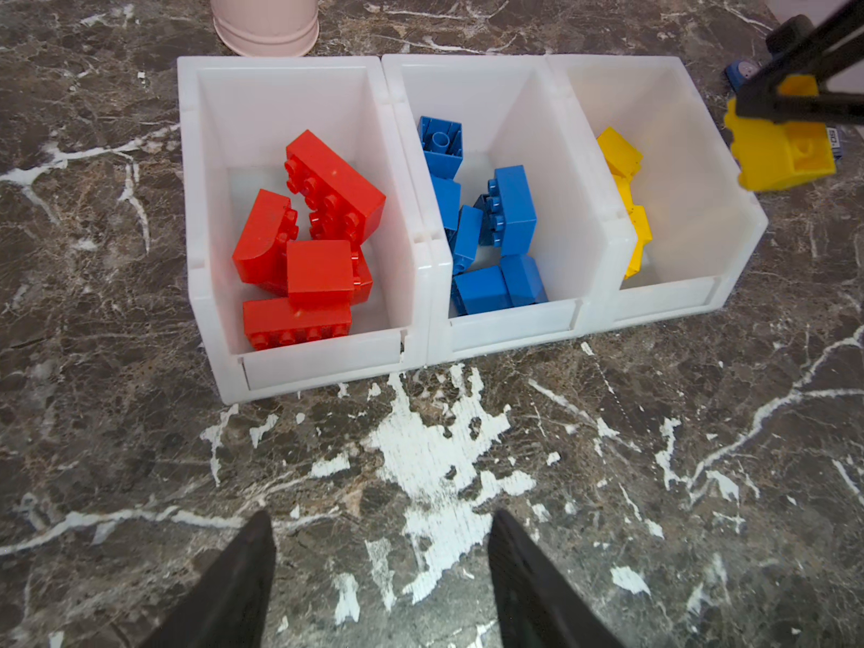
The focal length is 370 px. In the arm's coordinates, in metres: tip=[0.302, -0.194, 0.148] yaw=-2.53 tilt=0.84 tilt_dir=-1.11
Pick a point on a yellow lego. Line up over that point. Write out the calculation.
Yellow lego: pixel (783, 154)
Going straight down, the gripper lands at: (338, 497)
Gap right in the image ~ 0.220 m
Gap up in the image ~ 0.158 m
Image right, in the arm's axes = (cos(yaw), sin(yaw)) = (cos(-2.53), sin(-2.53)) = (-0.819, -0.574)
Image up, in the arm's axes = (-sin(yaw), cos(yaw)) = (0.574, -0.819)
Move = gap right * image right + gap up * image up = 0.220 * (-0.819, -0.574) + 0.158 * (0.574, -0.819) = (-0.089, -0.256) m
New position = tip + move = (0.302, -0.194) + (-0.089, -0.256) = (0.213, -0.450) m
Distance to move = sqrt((-0.089)**2 + (-0.256)**2) = 0.271 m
Already lined up (within 0.02 m)? 0.271 >= 0.02, so no
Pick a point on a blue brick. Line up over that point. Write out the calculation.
Blue brick: pixel (470, 217)
Going straight down, the gripper lands at: (338, 497)
Gap right in the image ~ 0.085 m
Gap up in the image ~ 0.171 m
Image right, in the arm's axes = (cos(yaw), sin(yaw)) = (cos(-2.53), sin(-2.53)) = (-0.819, -0.574)
Image up, in the arm's axes = (-sin(yaw), cos(yaw)) = (0.574, -0.819)
Move = gap right * image right + gap up * image up = 0.085 * (-0.819, -0.574) + 0.171 * (0.574, -0.819) = (0.029, -0.189) m
New position = tip + move = (0.302, -0.194) + (0.029, -0.189) = (0.331, -0.383) m
Distance to move = sqrt(0.029**2 + (-0.189)**2) = 0.191 m
Already lined up (within 0.02 m)? 0.191 >= 0.02, so no
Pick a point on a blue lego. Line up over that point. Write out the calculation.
Blue lego: pixel (438, 131)
Going straight down, the gripper lands at: (338, 497)
Gap right in the image ~ 0.064 m
Gap up in the image ~ 0.239 m
Image right, in the arm's axes = (cos(yaw), sin(yaw)) = (cos(-2.53), sin(-2.53)) = (-0.819, -0.574)
Image up, in the arm's axes = (-sin(yaw), cos(yaw)) = (0.574, -0.819)
Move = gap right * image right + gap up * image up = 0.064 * (-0.819, -0.574) + 0.239 * (0.574, -0.819) = (0.085, -0.232) m
New position = tip + move = (0.302, -0.194) + (0.085, -0.232) = (0.387, -0.426) m
Distance to move = sqrt(0.085**2 + (-0.232)**2) = 0.247 m
Already lined up (within 0.02 m)? 0.247 >= 0.02, so no
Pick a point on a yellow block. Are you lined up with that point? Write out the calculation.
Yellow block: pixel (621, 154)
Going straight down, the gripper lands at: (338, 497)
Gap right in the image ~ 0.226 m
Gap up in the image ~ 0.245 m
Image right, in the arm's axes = (cos(yaw), sin(yaw)) = (cos(-2.53), sin(-2.53)) = (-0.819, -0.574)
Image up, in the arm's axes = (-sin(yaw), cos(yaw)) = (0.574, -0.819)
Move = gap right * image right + gap up * image up = 0.226 * (-0.819, -0.574) + 0.245 * (0.574, -0.819) = (-0.044, -0.330) m
New position = tip + move = (0.302, -0.194) + (-0.044, -0.330) = (0.258, -0.524) m
Distance to move = sqrt((-0.044)**2 + (-0.330)**2) = 0.333 m
Lined up (within 0.02 m)? 0.333 >= 0.02, so no
